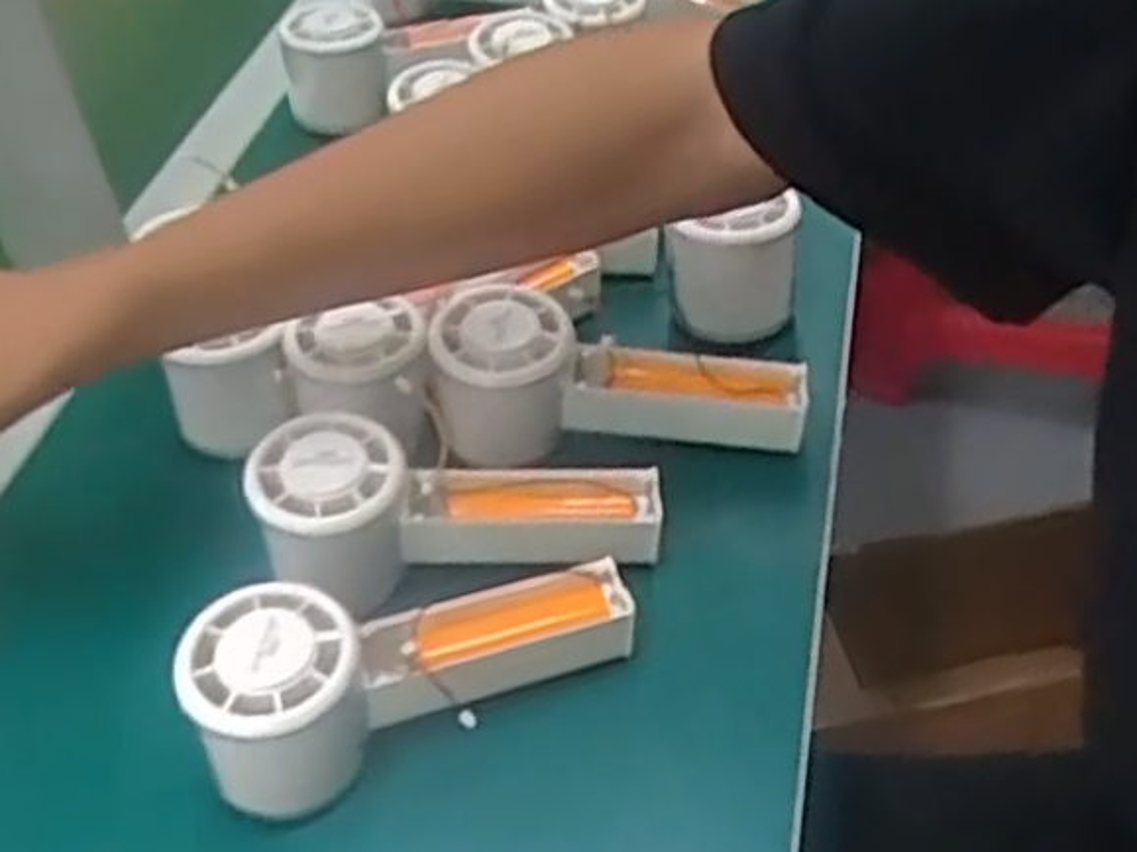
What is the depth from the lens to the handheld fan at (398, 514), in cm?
48.5
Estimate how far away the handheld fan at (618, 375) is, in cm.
52.8
